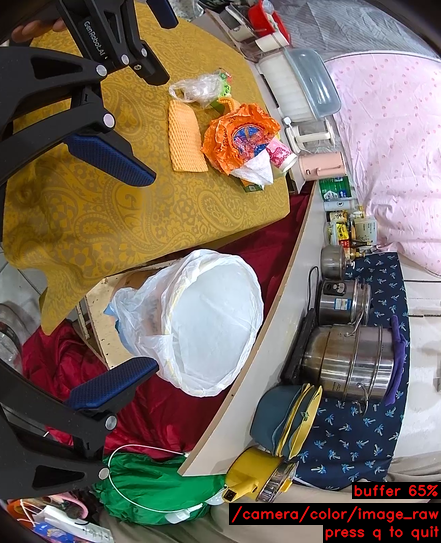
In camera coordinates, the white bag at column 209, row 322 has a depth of 504 millimeters.
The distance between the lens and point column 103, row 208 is 211 millimeters.
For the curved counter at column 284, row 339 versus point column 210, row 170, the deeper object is the curved counter at column 284, row 339.
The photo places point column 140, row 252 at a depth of 255 millimeters.
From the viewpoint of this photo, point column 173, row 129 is 267 millimeters away.
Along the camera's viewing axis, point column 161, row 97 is 253 millimeters out.
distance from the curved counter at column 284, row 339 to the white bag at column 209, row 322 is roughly 240 millimeters
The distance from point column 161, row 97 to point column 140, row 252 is 267 millimeters.
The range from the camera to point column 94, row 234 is 206 millimeters.
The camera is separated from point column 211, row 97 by 293 millimeters.
